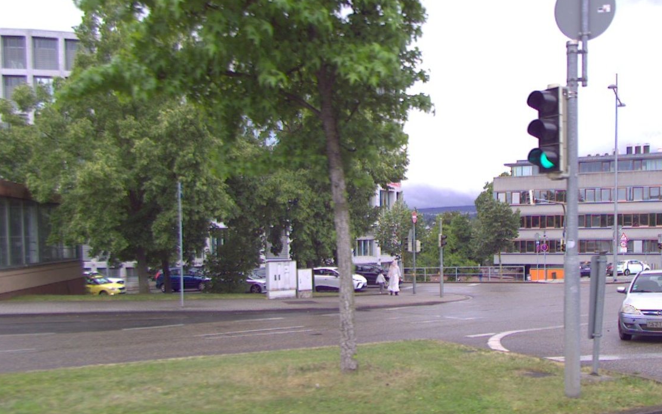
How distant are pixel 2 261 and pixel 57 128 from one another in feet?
16.2

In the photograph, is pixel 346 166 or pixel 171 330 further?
pixel 171 330

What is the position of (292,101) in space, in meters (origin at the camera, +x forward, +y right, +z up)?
(6.84, -0.41, 1.13)

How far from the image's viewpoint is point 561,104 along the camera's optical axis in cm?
584

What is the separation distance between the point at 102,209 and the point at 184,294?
12.8 ft

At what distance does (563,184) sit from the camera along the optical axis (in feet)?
18.6

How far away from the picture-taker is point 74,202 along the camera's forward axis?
70.1ft

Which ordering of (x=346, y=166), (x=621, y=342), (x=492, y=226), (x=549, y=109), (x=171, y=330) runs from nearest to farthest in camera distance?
(x=549, y=109)
(x=346, y=166)
(x=621, y=342)
(x=171, y=330)
(x=492, y=226)

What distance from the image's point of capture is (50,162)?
21.0 meters

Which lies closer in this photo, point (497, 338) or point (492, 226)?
point (497, 338)

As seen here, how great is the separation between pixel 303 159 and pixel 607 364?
4.69 m

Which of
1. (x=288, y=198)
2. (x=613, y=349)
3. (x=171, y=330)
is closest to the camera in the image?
(x=613, y=349)

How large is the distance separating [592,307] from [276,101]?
14.6 feet

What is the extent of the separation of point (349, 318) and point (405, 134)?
243 centimetres

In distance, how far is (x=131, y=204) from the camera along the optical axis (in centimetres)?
2427

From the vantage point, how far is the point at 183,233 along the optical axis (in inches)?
963

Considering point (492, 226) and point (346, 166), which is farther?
point (492, 226)

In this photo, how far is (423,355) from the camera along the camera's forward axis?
8449mm

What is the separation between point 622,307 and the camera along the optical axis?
1111 centimetres

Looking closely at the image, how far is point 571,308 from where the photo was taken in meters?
5.65

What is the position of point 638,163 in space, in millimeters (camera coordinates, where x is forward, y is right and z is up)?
(72533, 39849, 5606)

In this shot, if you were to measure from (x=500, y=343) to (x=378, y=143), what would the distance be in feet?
17.8

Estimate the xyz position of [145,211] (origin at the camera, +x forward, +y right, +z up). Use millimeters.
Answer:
(24097, -7095, -201)
